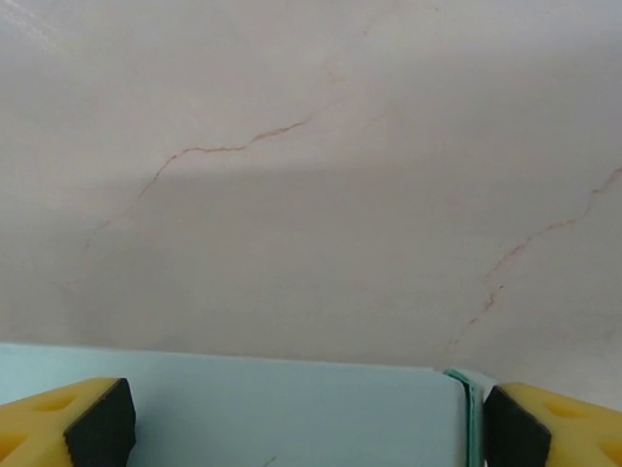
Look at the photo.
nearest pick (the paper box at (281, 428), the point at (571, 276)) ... The paper box at (281, 428)
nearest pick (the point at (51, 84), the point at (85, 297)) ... The point at (85, 297)
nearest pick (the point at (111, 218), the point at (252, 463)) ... The point at (252, 463)
